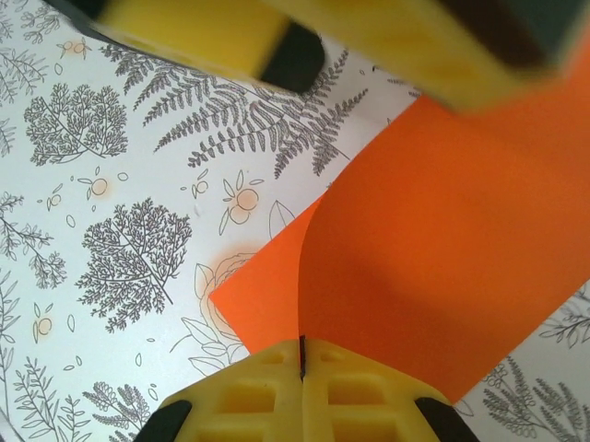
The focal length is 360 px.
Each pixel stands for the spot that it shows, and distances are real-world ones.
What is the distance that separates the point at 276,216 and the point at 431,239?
0.068 metres

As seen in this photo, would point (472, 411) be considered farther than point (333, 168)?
No

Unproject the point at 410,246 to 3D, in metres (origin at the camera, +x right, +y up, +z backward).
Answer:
(0.043, -0.010, -0.138)

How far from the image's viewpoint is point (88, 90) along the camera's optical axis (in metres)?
0.206

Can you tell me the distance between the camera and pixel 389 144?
16.0cm

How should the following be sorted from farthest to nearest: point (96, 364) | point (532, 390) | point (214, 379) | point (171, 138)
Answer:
point (171, 138), point (96, 364), point (532, 390), point (214, 379)

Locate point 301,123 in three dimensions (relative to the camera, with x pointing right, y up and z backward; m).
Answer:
(0.002, 0.047, -0.175)

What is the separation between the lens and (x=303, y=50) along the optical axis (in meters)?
0.111

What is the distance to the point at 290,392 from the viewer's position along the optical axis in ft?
0.213

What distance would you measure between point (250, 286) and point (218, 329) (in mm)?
23

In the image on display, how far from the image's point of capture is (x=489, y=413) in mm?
130

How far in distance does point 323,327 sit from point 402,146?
8.4 centimetres

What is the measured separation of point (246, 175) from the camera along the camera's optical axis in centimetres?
17.3

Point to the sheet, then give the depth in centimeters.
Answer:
[442,249], 13.6 centimeters

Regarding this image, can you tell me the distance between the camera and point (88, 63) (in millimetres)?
211

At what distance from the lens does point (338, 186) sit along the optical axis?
159mm

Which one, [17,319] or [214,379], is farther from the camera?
[17,319]

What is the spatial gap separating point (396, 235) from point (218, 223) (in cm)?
8.1
